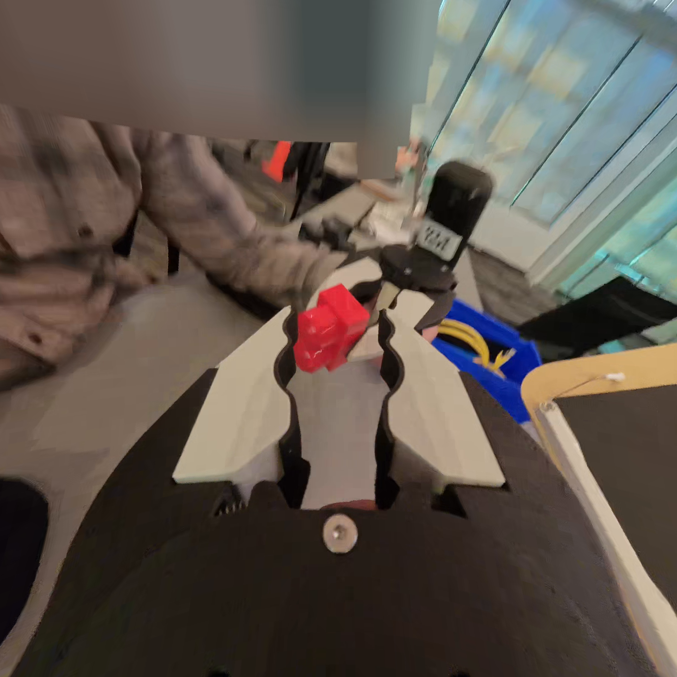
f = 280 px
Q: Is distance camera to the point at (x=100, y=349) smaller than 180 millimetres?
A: No
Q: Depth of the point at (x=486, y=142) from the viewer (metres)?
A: It's roughly 4.113 metres from the lens.
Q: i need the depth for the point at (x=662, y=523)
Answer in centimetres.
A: Around 20.9 centimetres.
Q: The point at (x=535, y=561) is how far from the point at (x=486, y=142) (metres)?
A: Roughly 5.410 metres in a straight line.
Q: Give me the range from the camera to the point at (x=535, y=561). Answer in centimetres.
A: 5.0 centimetres or so.
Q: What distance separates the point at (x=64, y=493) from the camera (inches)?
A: Depth: 9.3 inches.
